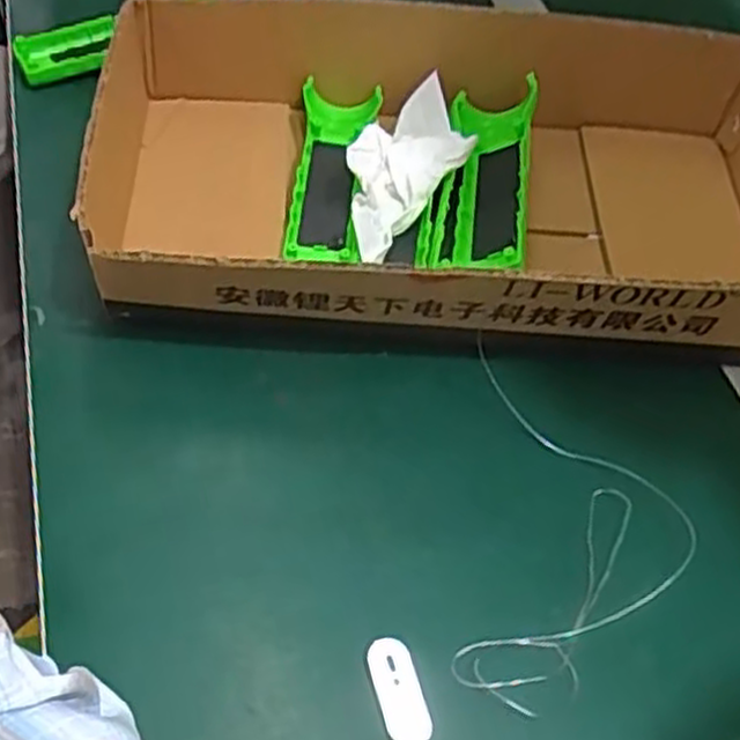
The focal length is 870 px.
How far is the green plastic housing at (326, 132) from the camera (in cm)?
55.8
